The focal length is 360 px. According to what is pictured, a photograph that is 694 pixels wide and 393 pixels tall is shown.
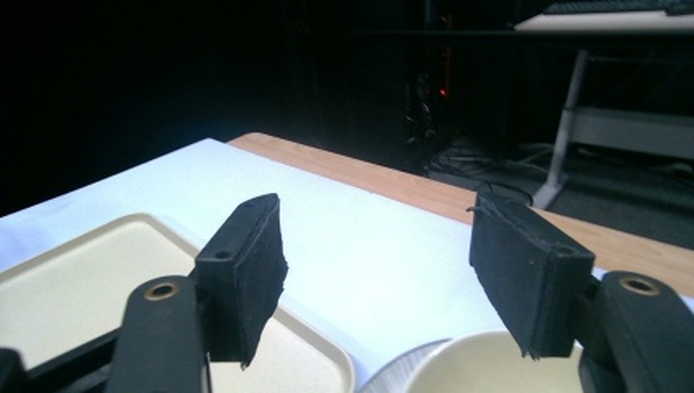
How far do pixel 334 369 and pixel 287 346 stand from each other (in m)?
0.042

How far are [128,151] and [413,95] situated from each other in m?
1.250

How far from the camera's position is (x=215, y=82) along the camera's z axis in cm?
119.5

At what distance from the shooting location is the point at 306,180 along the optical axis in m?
0.498

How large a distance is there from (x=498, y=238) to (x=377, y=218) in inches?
12.56

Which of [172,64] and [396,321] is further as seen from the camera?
[172,64]

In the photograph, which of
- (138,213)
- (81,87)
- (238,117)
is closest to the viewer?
(138,213)

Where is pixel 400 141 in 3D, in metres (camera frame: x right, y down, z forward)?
(0.252, -0.258, 1.641)

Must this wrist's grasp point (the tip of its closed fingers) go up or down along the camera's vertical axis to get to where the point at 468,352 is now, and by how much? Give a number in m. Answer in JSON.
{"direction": "down", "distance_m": 0.070}

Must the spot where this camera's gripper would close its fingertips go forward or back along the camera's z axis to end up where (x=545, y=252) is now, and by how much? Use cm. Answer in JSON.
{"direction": "back", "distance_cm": 4.4}

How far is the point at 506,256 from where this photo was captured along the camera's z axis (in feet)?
0.271

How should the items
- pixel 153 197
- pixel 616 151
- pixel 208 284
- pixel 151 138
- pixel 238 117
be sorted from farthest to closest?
pixel 616 151 → pixel 238 117 → pixel 151 138 → pixel 153 197 → pixel 208 284

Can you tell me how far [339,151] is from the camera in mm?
1699

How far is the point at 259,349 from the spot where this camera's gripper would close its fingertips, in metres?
0.204

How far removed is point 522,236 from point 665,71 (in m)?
1.666

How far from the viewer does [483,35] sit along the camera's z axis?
942 millimetres

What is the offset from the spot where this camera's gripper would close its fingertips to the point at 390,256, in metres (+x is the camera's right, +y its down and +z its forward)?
(0.035, 0.049, 0.237)

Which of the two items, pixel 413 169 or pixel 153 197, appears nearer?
pixel 153 197

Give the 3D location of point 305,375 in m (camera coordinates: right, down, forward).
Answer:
(-0.028, 0.125, 0.247)

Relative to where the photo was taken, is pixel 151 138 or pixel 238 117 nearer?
pixel 151 138

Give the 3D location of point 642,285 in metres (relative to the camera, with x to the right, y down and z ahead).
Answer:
(0.053, 0.016, 0.063)

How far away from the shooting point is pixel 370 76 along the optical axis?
1510mm

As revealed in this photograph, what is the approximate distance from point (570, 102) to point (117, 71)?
4.961ft

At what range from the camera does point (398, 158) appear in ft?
5.517

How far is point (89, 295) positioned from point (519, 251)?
0.397 m

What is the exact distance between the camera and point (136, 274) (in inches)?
14.17

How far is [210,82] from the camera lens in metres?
1.179
